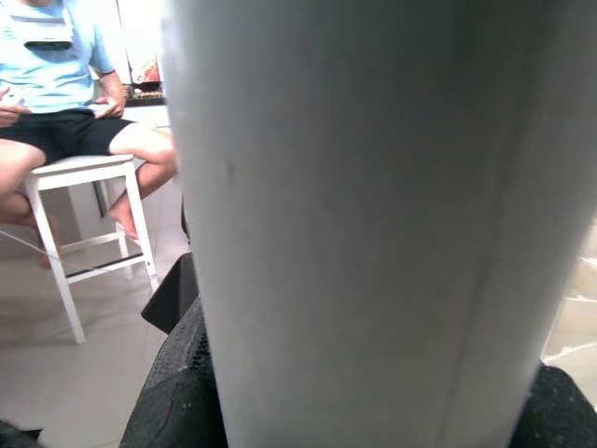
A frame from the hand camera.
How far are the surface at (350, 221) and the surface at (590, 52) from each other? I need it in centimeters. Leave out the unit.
3.1

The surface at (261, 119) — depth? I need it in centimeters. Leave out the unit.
4.4

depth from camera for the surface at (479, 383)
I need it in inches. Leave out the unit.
2.2

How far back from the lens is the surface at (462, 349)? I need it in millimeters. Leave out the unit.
53

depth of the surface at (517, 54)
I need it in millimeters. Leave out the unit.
40

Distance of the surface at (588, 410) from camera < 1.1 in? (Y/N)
N

